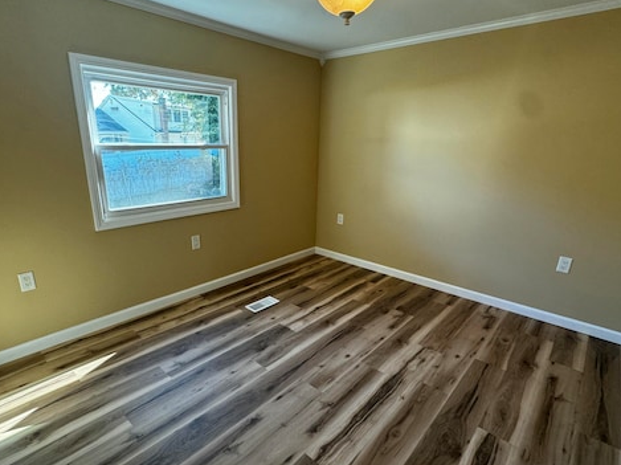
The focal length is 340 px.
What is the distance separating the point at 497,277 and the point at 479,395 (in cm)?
134

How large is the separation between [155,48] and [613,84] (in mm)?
3087

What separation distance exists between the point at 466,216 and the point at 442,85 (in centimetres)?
115

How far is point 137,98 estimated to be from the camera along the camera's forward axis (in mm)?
2403

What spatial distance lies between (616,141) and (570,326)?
137cm

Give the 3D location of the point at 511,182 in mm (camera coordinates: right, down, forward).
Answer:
(1592, -392, 2817)

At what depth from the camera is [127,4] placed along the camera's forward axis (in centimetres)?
220

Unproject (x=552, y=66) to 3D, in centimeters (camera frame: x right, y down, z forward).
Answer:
(169, -115, 253)

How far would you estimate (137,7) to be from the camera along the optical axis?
2.25 metres

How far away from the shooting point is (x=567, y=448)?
1.64 m

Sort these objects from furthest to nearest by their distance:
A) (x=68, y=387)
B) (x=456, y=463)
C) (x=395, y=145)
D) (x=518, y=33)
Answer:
(x=395, y=145) > (x=518, y=33) > (x=68, y=387) > (x=456, y=463)

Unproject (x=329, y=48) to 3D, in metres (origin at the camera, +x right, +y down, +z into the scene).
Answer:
(0.16, -1.83, 3.44)

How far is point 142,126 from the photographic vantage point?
96.7 inches

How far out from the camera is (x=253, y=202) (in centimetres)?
335

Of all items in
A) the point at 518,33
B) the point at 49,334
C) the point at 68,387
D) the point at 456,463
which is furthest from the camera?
the point at 518,33

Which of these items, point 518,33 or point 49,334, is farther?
point 518,33

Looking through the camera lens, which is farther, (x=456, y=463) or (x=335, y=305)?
(x=335, y=305)

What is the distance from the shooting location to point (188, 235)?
2.86m

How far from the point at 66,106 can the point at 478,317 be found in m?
3.36

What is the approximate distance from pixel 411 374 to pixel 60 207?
249 cm

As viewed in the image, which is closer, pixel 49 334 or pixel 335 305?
pixel 49 334

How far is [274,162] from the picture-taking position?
3.46 m

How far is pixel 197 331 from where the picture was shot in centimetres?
244
